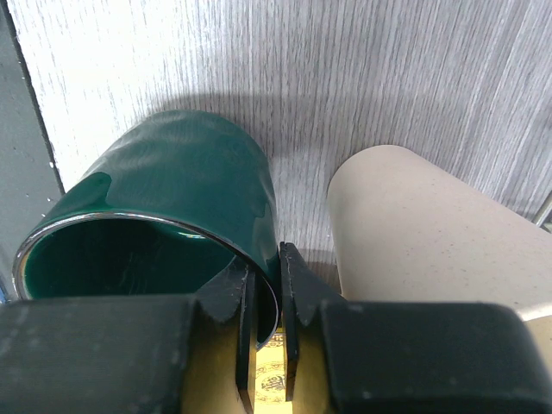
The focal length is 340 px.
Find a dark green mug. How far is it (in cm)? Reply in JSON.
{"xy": [175, 202], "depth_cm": 9.8}
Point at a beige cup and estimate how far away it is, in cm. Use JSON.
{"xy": [420, 237], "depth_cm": 10.6}
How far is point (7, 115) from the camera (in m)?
0.167
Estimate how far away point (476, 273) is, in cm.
8.5
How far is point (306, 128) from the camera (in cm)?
17.9
